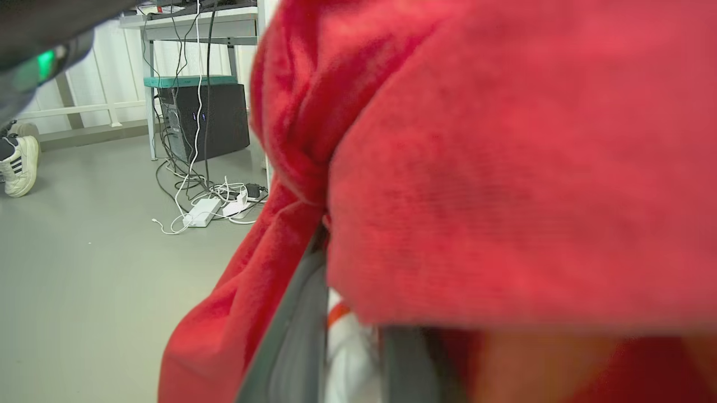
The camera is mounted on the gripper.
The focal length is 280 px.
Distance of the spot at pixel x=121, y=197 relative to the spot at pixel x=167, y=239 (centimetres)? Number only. 55.7
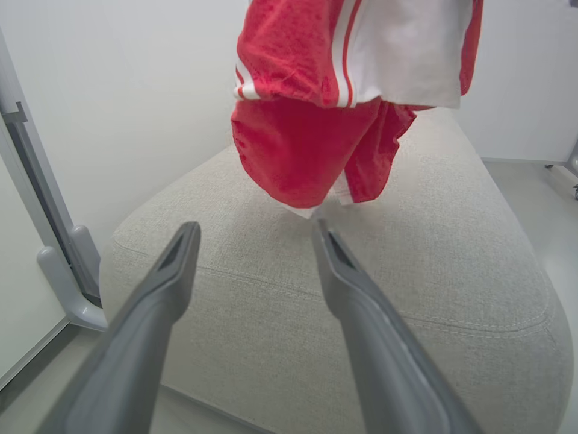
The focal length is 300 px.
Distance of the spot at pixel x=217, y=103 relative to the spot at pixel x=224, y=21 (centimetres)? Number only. 31.0
